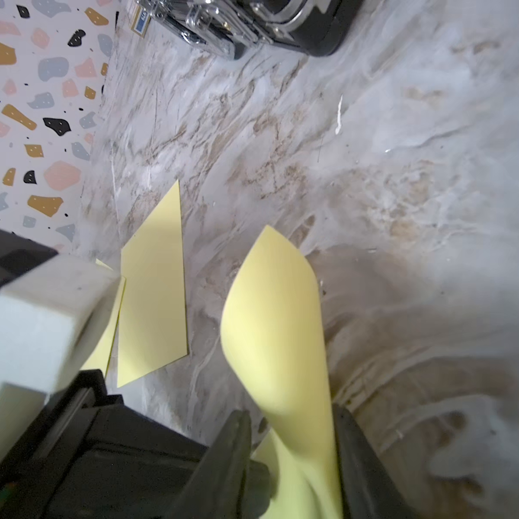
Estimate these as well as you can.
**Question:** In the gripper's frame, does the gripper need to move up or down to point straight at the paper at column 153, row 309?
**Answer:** Move down.

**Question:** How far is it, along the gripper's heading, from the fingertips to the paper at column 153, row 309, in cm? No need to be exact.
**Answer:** It's 15 cm.

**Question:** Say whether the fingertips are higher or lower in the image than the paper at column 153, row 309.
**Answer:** The fingertips are lower in the image.

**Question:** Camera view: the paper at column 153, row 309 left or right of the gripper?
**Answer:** Left for the paper at column 153, row 309.

